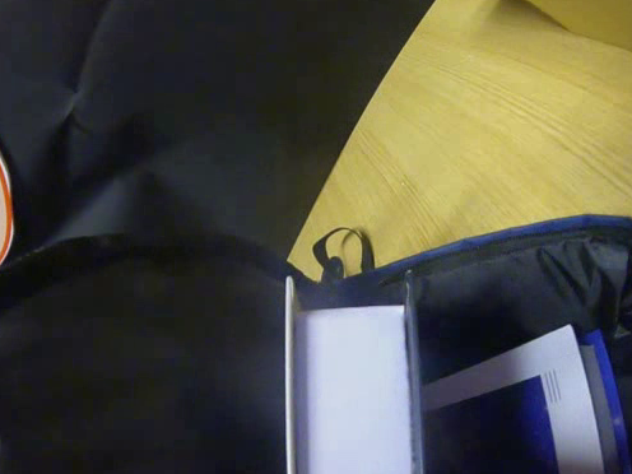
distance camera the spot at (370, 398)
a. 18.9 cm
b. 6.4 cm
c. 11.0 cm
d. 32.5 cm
c.
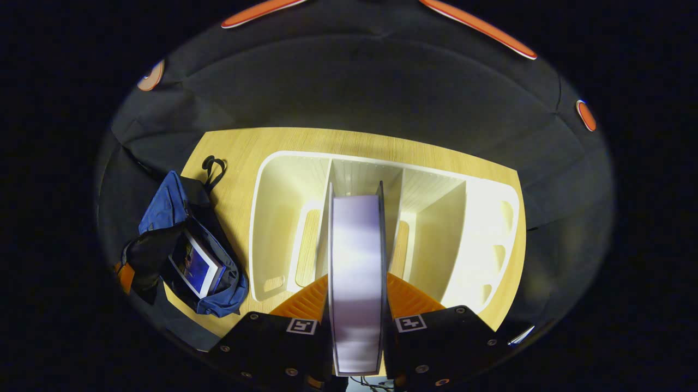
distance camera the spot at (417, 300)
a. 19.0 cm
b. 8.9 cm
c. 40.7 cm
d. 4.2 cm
b.
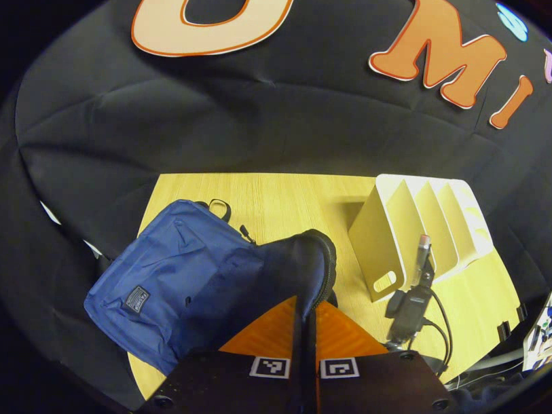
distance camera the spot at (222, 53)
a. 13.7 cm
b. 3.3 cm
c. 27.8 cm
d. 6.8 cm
c.
